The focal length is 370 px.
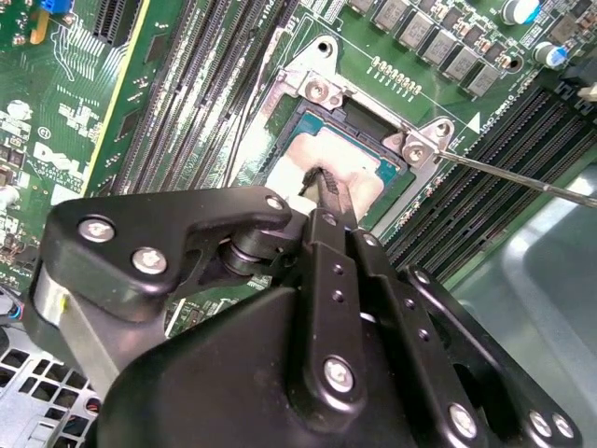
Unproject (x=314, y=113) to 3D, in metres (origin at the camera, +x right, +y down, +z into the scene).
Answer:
(0.007, -0.041, 0.142)

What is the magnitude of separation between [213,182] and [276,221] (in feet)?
0.20

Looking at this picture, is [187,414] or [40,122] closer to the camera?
[187,414]

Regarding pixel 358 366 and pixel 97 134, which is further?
pixel 97 134

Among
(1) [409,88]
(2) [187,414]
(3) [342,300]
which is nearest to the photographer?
(2) [187,414]

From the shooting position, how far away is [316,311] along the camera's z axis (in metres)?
0.08

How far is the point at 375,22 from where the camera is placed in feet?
0.42

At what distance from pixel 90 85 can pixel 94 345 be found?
0.12m

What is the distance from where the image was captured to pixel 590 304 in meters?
0.13

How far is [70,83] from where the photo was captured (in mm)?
144

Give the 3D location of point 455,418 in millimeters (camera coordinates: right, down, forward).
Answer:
(29, 36, 66)

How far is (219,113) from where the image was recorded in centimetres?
14.6

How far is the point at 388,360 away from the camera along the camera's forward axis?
84 millimetres

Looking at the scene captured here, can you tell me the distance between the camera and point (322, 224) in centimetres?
11.9

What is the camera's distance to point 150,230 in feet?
0.26

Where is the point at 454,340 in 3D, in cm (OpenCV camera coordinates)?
(4.6, 3.5, 10.7)

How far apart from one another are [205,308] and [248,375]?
0.493 ft

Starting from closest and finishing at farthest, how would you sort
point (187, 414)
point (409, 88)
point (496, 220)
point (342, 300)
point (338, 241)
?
point (187, 414) < point (342, 300) < point (338, 241) < point (409, 88) < point (496, 220)

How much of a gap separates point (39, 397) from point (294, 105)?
0.779 feet

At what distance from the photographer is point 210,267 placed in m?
0.11

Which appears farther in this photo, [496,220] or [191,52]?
[496,220]

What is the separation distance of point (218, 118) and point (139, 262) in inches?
3.57

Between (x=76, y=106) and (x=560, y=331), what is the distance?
20.9 centimetres
